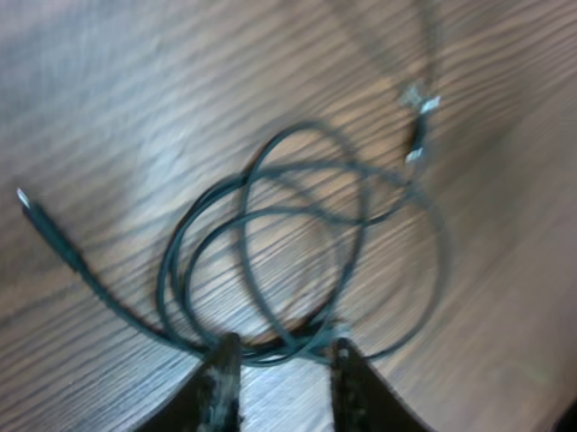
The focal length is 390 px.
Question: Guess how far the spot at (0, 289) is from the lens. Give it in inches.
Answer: Around 6.5 in

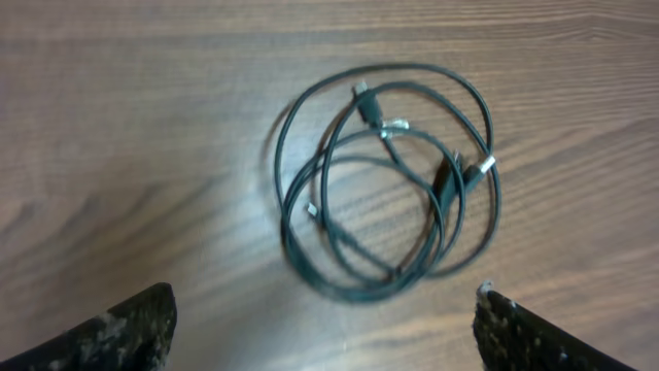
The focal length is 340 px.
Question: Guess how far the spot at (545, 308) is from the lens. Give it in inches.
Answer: Around 10.7 in

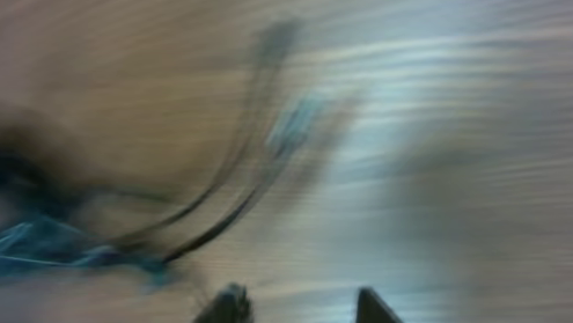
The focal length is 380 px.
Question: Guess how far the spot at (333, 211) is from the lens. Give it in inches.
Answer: Around 10.3 in

